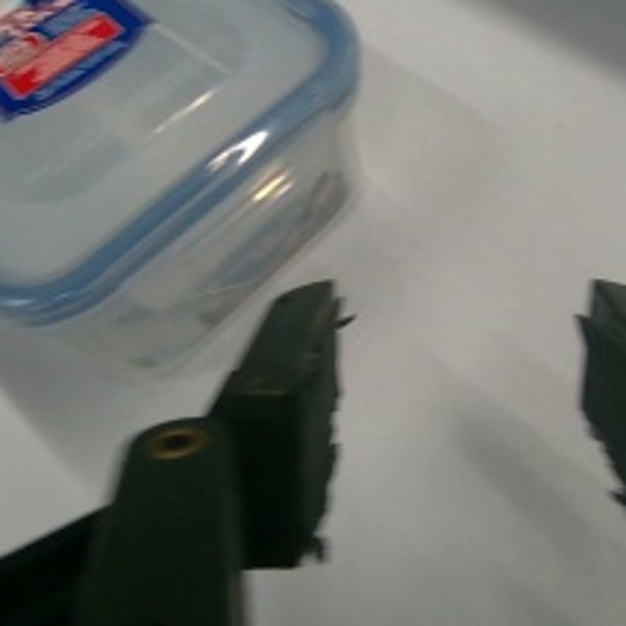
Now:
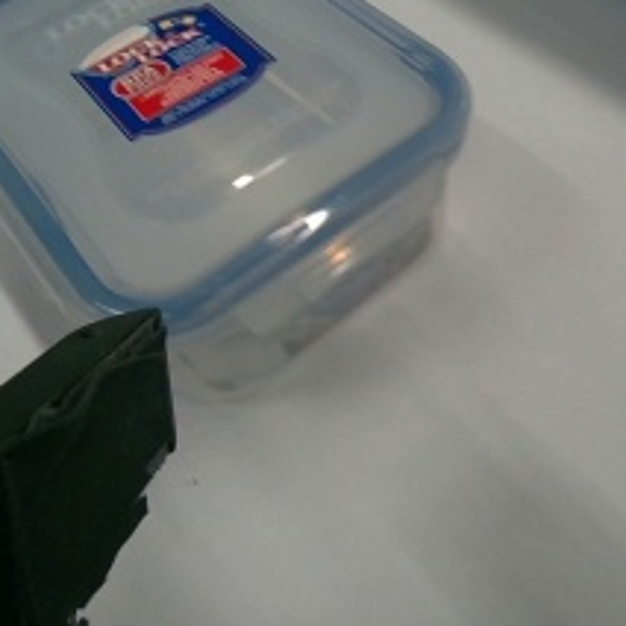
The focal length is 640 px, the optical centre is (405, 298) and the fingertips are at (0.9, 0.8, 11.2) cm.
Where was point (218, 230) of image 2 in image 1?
[104, 206]
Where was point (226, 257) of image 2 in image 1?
[111, 234]
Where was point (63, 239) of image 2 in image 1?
out of view
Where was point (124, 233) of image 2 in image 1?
[5, 219]
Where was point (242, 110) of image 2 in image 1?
[120, 78]
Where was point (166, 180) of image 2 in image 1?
[46, 160]
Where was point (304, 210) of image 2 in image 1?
[188, 177]
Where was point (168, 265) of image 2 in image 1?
[54, 248]
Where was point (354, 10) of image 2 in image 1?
out of view
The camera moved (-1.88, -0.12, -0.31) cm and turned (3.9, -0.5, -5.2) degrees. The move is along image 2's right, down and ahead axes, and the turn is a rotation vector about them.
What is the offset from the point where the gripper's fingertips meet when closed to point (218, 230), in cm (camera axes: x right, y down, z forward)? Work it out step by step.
In image 1: (104, 206)
Lens distortion: small
Without the rotation = (104, 206) rotated by (-3.9, 0.5, 5.2) degrees = (121, 224)
Parallax in x = 121 - 218 = -97 px
Pixels from centre = 121 - 405 = -284 px
Depth = (focal length · move right - pixels from centre · move ahead) / parallax = (640 · (-1.88) - (-284) · (-0.31)) / (-97) = (-1203.2 - 88.04) / (-97) = -1291.24 / (-97) = 13.3 cm
Right of the camera = (x - centre x) · depth / focal length = (218 - 405) · 13.3 / 640 = -3.9 cm
Down from the camera = (y - centre y) · depth / focal length = (230 - 298) · 13.3 / 640 = -1.4 cm
From the fingertips = (right, down, depth) - fingertips = (-3.9, -1.4, 13.3) - (0.9, 0.8, 11.2) = (-4.8, -2.2, 2.1) cm
Between the fingers? no
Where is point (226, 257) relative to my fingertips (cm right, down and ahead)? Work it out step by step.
In image 1: (111, 234)
Lens distortion: small
Without the rotation = (111, 234) rotated by (-3.9, 0.5, 5.2) degrees = (124, 252)
Parallax in x = 124 - 226 = -102 px
Pixels from centre = 124 - 405 = -281 px
Depth = (focal length · move right - pixels from centre · move ahead) / parallax = (640 · (-1.88) - (-281) · (-0.31)) / (-102) = (-1203.2 - 87.11) / (-102) = -1290.31 / (-102) = 12.7 cm
Right of the camera = (x - centre x) · depth / focal length = (226 - 405) · 12.7 / 640 = -3.6 cm
Down from the camera = (y - centre y) · depth / focal length = (257 - 298) · 12.7 / 640 = -0.8 cm
From the fingertips = (right, down, depth) - fingertips = (-3.6, -0.8, 12.7) - (0.9, 0.8, 11.2) = (-4.5, -1.6, 1.5) cm
Between the fingers? no
